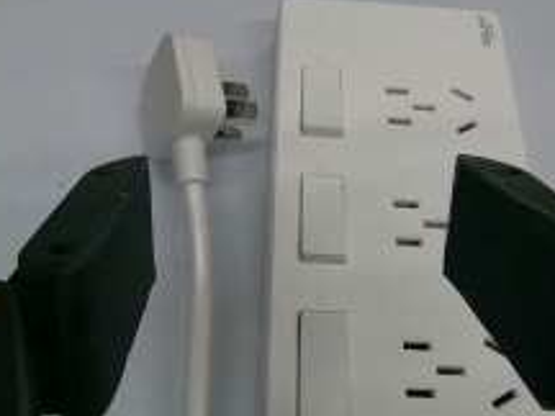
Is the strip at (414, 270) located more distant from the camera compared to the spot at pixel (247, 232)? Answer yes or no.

no

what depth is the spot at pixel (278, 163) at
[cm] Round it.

18 cm, roughly.

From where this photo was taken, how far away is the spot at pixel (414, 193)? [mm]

176 mm.

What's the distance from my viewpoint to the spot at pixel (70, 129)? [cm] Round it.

Its depth is about 20 cm.

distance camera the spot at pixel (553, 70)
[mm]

232 mm.

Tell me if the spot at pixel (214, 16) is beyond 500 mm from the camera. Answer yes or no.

no

